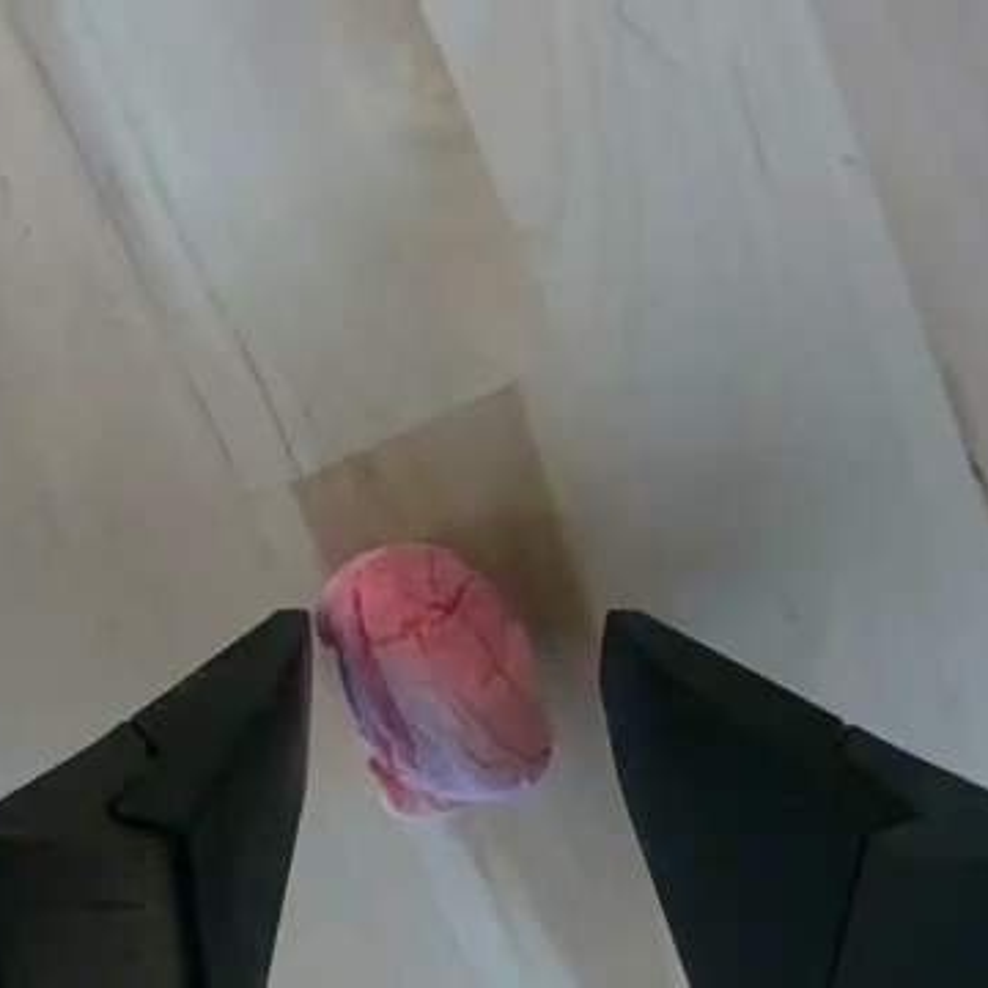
1. So how long's the small mottled pink toy at (421, 629)?
(A) 1.7 cm (B) 3.0 cm (C) 0.9 cm (D) 0.5 cm
B
2. Before I do anything, I need to know how wide the small mottled pink toy at (421, 629) is. Report lengths in cm.
2.1 cm
3. From where this photo was taken, how far away is the small mottled pink toy at (421, 629)?
(A) 9.5 cm (B) 16.5 cm
A
